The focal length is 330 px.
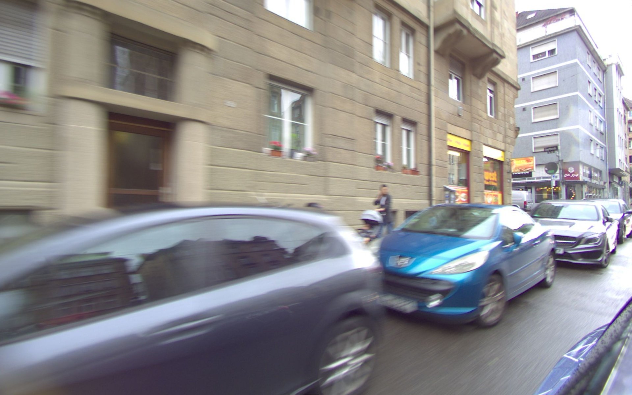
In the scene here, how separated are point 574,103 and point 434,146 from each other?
2517cm

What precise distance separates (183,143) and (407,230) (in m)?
4.19

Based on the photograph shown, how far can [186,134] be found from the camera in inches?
237

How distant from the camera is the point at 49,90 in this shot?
16.0 feet

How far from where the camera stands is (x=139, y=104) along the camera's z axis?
544 centimetres

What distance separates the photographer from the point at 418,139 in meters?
11.5

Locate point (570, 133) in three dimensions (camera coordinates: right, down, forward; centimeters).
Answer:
(2246, -505, 2834)

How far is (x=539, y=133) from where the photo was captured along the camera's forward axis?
30075mm

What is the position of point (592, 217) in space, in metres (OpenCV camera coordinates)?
(6.47, 0.53, 7.52)

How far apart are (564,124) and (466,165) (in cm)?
2148

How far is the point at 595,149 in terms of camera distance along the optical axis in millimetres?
31509

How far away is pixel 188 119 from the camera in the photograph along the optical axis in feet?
19.8

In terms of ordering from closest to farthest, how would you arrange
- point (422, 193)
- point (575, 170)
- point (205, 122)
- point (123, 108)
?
point (123, 108), point (205, 122), point (422, 193), point (575, 170)

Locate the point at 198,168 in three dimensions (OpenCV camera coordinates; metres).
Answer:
(-2.12, -0.46, 6.15)

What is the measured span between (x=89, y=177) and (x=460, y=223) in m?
6.37

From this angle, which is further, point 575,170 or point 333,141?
point 575,170

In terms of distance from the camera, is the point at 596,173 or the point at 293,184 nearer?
the point at 293,184

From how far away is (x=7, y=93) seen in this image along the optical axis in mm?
4870

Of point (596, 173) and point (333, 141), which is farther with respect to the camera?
point (596, 173)

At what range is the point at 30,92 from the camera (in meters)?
4.80

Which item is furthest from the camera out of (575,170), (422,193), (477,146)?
(575,170)

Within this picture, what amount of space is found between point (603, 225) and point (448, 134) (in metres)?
6.44

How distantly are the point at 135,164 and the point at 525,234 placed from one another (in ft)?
20.5
